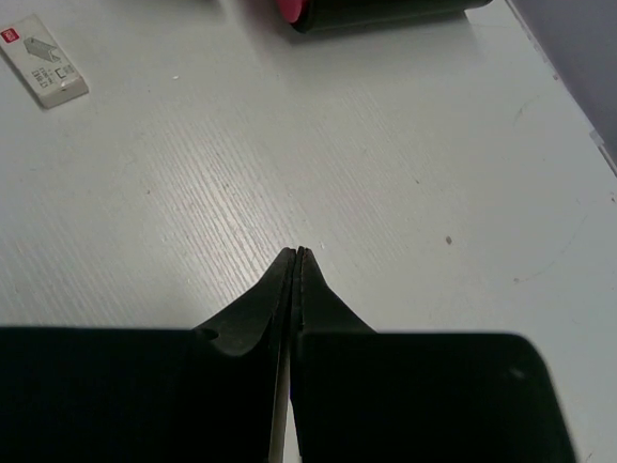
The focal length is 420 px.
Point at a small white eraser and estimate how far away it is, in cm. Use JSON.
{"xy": [32, 50], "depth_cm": 26.9}
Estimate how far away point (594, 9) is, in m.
0.39
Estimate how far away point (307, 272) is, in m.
0.12
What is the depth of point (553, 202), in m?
0.39
